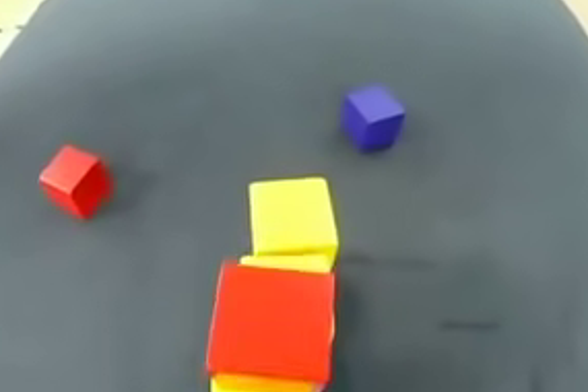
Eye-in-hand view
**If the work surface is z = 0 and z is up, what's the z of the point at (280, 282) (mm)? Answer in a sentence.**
The point at (280, 282) is 118 millimetres above the work surface.

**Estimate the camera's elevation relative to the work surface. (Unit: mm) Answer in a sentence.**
The lens's height over the work surface is 222 millimetres.

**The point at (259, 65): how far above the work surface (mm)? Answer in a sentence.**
The point at (259, 65) is 0 millimetres above the work surface.

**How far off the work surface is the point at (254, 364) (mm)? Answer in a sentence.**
The point at (254, 364) is 117 millimetres above the work surface.

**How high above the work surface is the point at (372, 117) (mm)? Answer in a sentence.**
Relative to the work surface, the height of the point at (372, 117) is 29 millimetres.

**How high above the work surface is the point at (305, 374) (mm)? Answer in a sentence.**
The point at (305, 374) is 117 millimetres above the work surface.

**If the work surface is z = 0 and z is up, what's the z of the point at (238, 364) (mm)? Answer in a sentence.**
The point at (238, 364) is 117 millimetres above the work surface.

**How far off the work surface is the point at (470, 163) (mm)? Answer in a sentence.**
Measured up from the work surface, the point at (470, 163) is at 0 millimetres.

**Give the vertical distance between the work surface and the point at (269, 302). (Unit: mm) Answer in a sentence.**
Measured up from the work surface, the point at (269, 302) is at 117 millimetres.

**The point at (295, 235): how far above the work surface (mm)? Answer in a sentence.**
Measured up from the work surface, the point at (295, 235) is at 89 millimetres.

